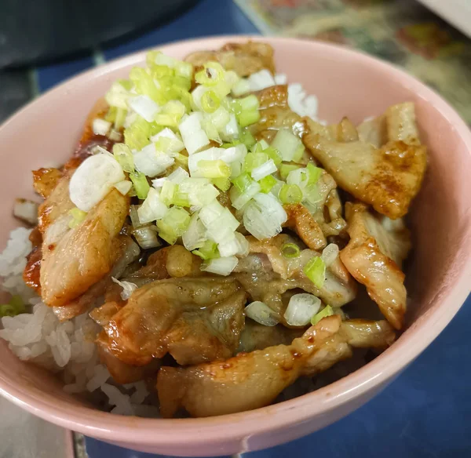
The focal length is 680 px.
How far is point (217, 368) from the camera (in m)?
0.174
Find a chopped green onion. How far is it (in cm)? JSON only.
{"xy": [173, 224], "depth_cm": 18.9}
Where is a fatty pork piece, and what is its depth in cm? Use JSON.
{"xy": [263, 369], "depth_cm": 17.5}
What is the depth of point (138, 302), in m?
0.175
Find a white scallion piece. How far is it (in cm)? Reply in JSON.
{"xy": [94, 180], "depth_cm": 19.6}
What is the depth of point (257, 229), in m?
0.192
